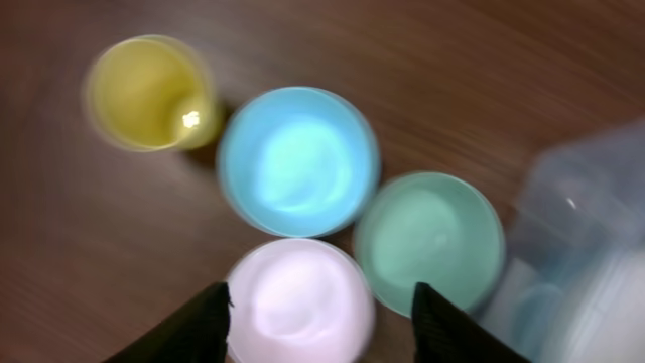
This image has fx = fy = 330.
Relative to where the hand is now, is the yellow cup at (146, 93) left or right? It's left for the yellow cup at (146, 93).
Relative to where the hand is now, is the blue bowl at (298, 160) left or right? It's left for the blue bowl at (298, 160).
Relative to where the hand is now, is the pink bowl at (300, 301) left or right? It's left for the pink bowl at (300, 301).
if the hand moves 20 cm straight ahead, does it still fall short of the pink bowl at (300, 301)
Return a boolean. False
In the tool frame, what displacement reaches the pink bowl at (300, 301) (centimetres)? It's 2.0 cm left, 16.2 cm down and 15.3 cm forward in the gripper's frame.
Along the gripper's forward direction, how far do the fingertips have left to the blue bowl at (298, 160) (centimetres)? Roughly 21.2 cm.
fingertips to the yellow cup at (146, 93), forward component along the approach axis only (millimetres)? About 190 mm.
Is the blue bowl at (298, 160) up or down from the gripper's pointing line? For pointing at the blue bowl at (298, 160), the required vertical shift in the gripper's own frame is down.
